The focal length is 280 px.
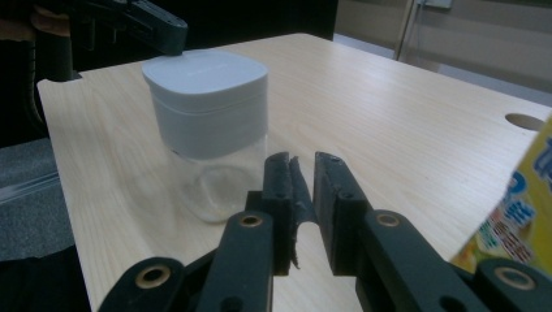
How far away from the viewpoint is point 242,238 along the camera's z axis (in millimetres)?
63

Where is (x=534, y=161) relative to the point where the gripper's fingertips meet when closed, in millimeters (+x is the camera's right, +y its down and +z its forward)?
(98, -4, 4)

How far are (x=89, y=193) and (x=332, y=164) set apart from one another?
0.845ft

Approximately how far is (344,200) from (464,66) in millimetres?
1753

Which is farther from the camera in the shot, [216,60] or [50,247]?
[50,247]

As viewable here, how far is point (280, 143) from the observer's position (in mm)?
329

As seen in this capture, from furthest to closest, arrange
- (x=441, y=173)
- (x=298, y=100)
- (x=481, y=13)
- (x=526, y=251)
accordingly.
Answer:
(x=481, y=13)
(x=298, y=100)
(x=441, y=173)
(x=526, y=251)

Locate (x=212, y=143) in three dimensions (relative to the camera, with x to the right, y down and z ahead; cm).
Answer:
(-4.1, -0.8, 18.7)

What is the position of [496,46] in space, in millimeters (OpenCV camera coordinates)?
(1041, -517, 1321)

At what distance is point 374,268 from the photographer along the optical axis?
67 mm

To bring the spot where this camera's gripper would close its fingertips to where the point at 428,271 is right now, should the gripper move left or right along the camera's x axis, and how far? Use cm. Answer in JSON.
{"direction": "right", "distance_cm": 2.0}

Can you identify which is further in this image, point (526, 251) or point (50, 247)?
point (50, 247)

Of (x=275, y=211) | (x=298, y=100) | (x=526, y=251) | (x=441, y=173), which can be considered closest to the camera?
(x=275, y=211)

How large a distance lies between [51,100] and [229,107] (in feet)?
1.27

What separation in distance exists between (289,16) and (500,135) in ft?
3.89

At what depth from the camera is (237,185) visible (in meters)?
0.24

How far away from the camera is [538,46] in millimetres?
1213

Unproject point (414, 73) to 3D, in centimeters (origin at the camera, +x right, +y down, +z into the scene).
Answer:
(25.5, -15.1, 51.7)

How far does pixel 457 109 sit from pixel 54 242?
124.8 cm

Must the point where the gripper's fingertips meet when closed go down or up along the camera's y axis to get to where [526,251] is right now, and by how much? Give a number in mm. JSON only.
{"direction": "down", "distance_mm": 33}

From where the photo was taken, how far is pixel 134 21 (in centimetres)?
20.8

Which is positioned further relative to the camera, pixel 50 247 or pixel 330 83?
pixel 50 247

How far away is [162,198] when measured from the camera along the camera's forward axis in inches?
10.04

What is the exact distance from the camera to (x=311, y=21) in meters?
1.40

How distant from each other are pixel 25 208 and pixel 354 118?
4.392ft

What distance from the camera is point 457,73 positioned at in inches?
58.83

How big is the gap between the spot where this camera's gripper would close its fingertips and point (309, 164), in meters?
0.19
